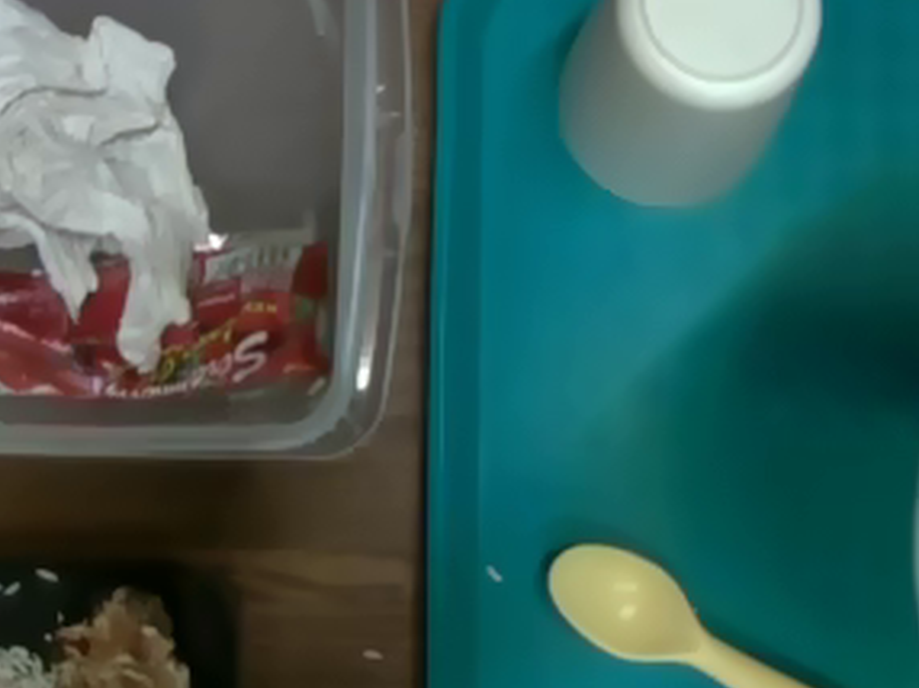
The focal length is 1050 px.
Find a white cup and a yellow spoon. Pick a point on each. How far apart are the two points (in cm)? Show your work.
White cup: at (698, 36), depth ≈ 27.9 cm
Yellow spoon: at (618, 599), depth ≈ 35.0 cm
Difference across the image ≈ 16.4 cm
Depth difference = 35.0 − 27.9 = 7.1 cm
Distance = √(difference across the image² + depth difference²) = √(16.4² + 7.1²) = 17.9 cm
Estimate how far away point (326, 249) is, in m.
0.337
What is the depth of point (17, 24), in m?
0.315
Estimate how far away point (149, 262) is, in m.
0.317
